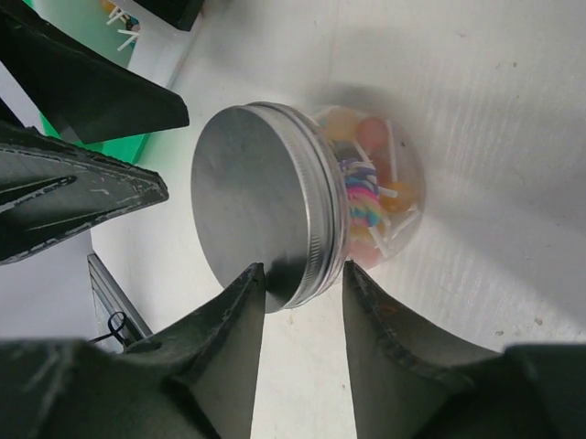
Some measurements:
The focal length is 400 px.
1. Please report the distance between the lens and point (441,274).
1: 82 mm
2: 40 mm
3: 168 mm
3
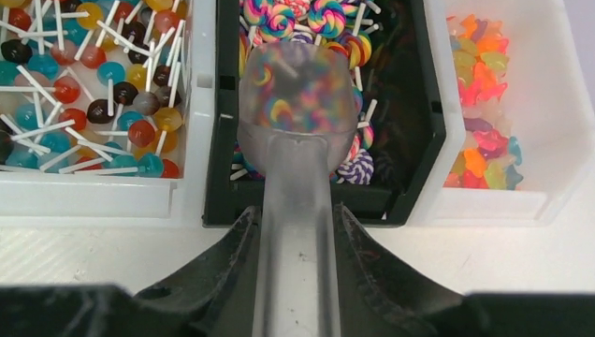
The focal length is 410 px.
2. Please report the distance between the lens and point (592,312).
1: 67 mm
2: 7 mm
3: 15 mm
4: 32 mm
4
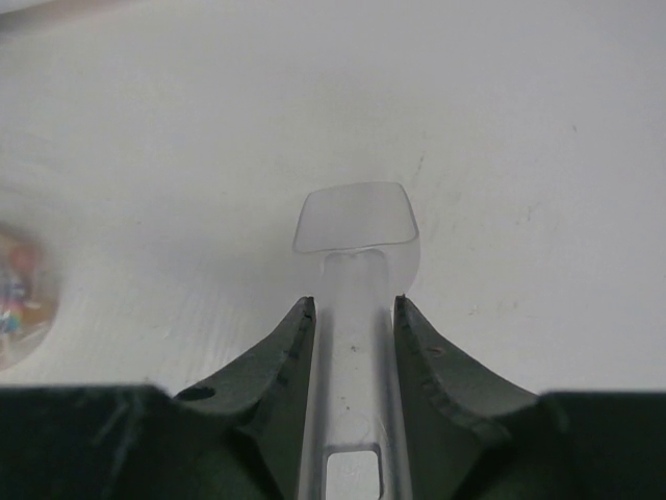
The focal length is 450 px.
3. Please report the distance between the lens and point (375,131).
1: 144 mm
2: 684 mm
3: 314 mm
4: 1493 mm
3
